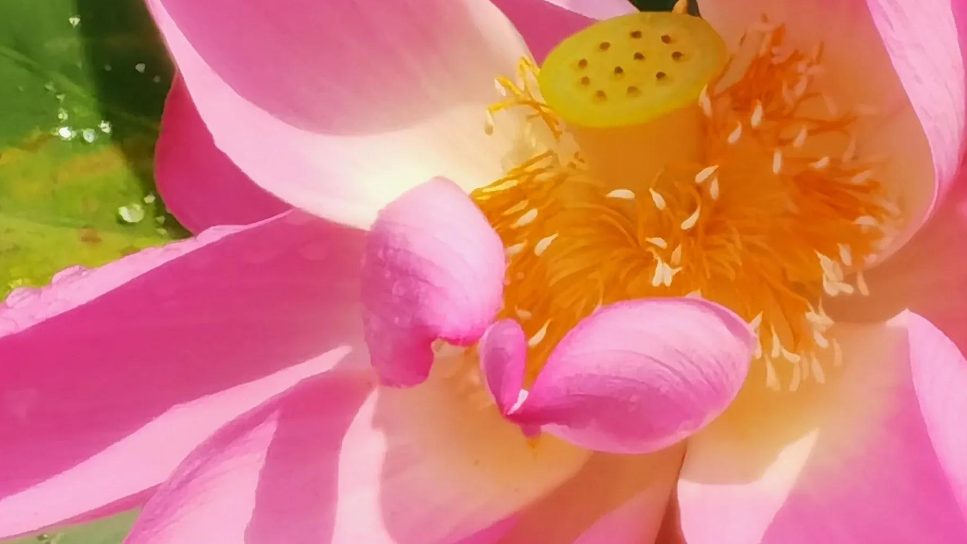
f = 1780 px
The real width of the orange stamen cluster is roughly 6.7 cm.
